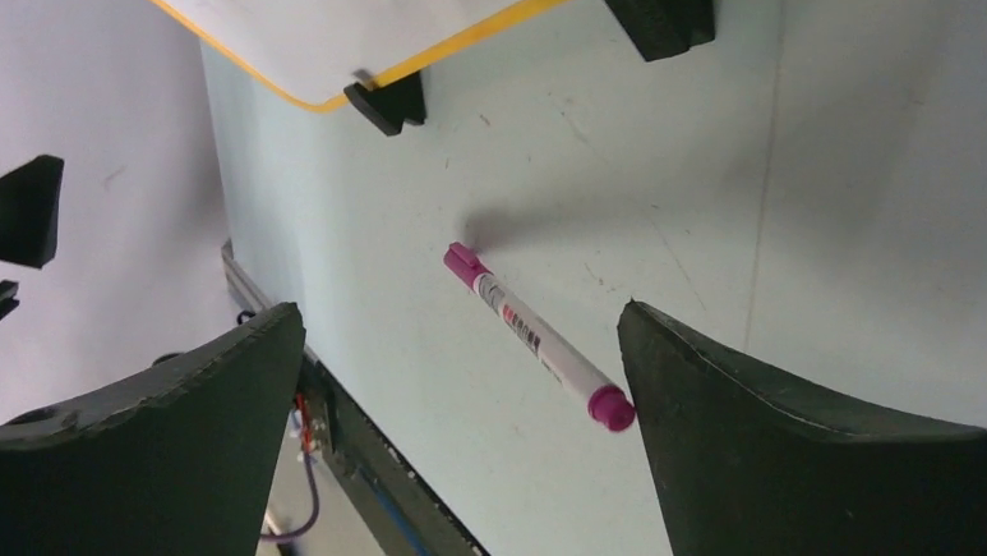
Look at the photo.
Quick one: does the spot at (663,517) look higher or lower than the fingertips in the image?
Lower.

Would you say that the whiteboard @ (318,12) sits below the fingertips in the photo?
No.

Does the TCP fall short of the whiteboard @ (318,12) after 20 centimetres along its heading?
No.

